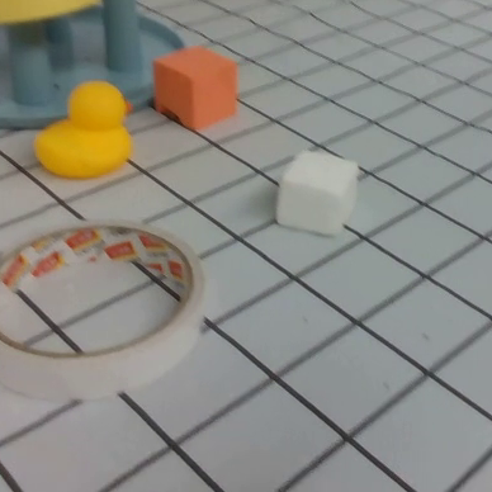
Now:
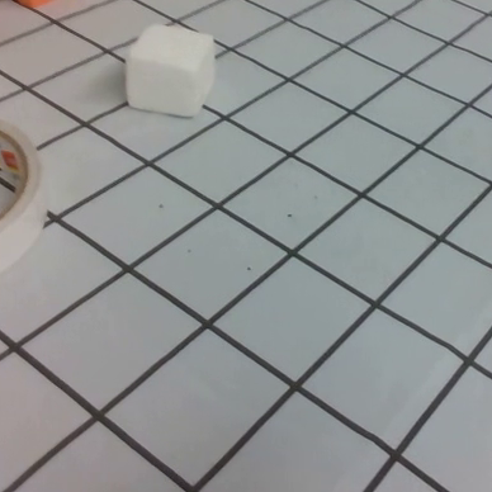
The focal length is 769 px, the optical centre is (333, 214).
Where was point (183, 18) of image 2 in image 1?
[325, 143]
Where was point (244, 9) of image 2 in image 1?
[381, 136]
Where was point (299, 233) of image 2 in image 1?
[435, 355]
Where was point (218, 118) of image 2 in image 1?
[358, 238]
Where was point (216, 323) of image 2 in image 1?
[355, 438]
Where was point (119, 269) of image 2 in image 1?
[267, 377]
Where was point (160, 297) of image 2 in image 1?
[303, 407]
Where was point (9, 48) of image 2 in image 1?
[174, 166]
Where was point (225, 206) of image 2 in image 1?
[364, 322]
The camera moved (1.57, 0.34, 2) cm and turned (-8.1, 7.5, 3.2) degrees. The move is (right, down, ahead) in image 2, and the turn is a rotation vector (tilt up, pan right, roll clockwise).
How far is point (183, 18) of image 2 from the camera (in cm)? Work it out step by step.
Match in image 1: (325, 143)
Lens distortion: small
Without the rotation = (325, 143) rotated by (8.1, -7.5, -3.2) degrees = (215, 33)
Disparity in x = 215 - 183 = 32 px
Pixels from centre = 215 - 333 = -118 px
Depth = (focal length × move right - pixels from centre × move ahead) / disparity = (769 × 1.57 - (-118) × 2) / 32 = (1207.33 - (-236)) / 32 = 1443.33 / 32 = 45.1 cm
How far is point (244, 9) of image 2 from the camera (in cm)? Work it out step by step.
Match in image 1: (381, 136)
Lens distortion: small
Without the rotation = (381, 136) rotated by (8.1, -7.5, -3.2) degrees = (272, 24)
Disparity in x = 272 - 244 = 28 px
Pixels from centre = 272 - 333 = -61 px
Depth = (focal length × move right - pixels from centre × move ahead) / disparity = (769 × 1.57 - (-61) × 2) / 28 = (1207.33 - (-122)) / 28 = 1329.33 / 28 = 47.5 cm
